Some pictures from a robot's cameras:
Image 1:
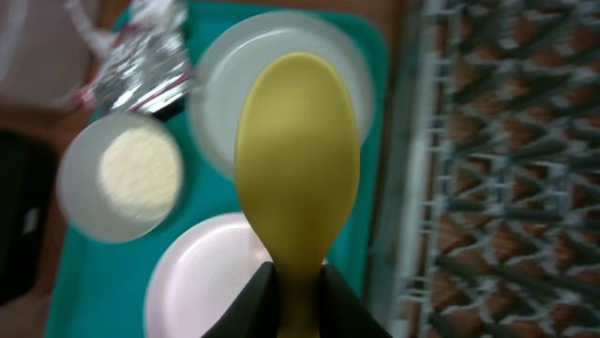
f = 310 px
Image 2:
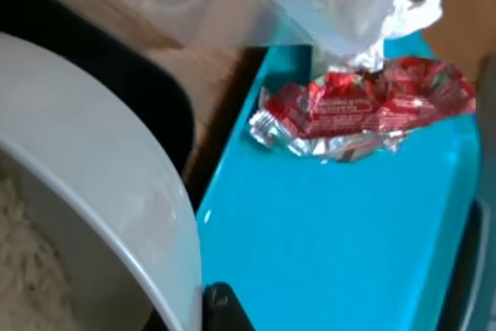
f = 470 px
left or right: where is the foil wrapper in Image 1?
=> left
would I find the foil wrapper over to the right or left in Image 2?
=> right
